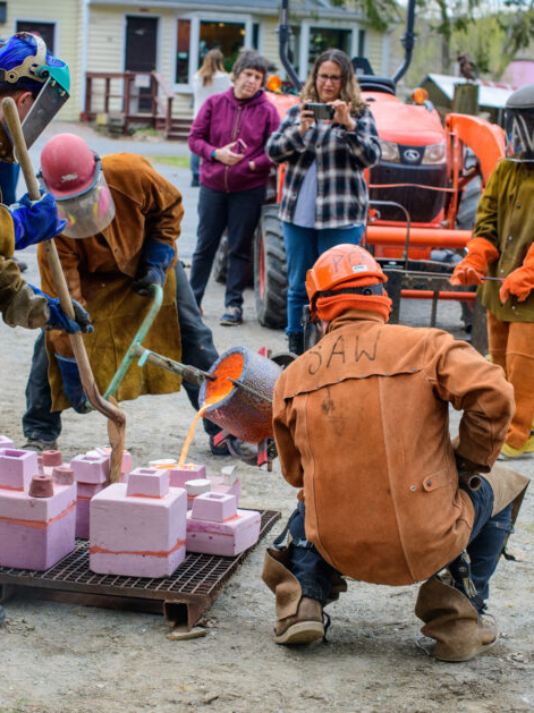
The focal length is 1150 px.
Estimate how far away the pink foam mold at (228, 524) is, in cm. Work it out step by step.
Endpoints: (186, 523), (261, 523)
Actual size: about 28.2 cm
Size in pixels = 261 - 186 = 75 px
Depth = focal length * actual size / size in pixels = 1150 * 28.2 / 75 = 432.4 cm
